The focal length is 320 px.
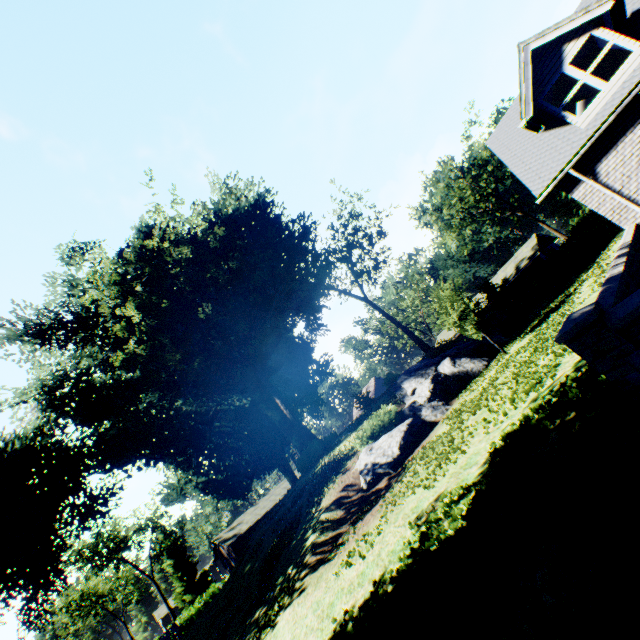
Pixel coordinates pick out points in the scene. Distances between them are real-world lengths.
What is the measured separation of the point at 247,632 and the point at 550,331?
46.2 feet

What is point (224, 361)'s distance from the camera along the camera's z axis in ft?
92.0

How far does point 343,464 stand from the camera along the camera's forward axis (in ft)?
52.1

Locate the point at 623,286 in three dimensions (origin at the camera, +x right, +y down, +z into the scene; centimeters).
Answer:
(428, -47, 451)

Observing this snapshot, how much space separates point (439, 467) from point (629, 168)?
10.5 m

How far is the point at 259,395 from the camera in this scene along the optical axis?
32812 millimetres

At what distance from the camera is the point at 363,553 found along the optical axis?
22.3ft

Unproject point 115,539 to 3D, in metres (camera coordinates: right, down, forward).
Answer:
(-29.36, 31.51, 45.94)

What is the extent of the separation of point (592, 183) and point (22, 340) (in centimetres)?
3810

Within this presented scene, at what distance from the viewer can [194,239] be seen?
28953 mm

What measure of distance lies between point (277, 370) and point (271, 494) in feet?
88.3

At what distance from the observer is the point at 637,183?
957cm

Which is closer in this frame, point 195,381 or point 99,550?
point 195,381

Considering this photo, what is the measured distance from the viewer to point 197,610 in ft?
105

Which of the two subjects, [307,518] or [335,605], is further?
[307,518]

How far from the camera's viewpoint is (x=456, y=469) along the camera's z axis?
21.8 feet

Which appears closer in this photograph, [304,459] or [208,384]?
[304,459]

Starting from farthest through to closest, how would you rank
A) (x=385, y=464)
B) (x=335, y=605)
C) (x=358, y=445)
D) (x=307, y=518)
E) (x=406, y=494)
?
(x=358, y=445) > (x=307, y=518) > (x=385, y=464) > (x=406, y=494) > (x=335, y=605)

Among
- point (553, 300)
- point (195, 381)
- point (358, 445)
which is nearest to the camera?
point (358, 445)

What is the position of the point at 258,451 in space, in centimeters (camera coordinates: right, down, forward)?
(-813, 1739, 4231)

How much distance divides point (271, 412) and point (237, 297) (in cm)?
1197

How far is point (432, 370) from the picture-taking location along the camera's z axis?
1948cm

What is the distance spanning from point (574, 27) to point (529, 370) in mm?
10003
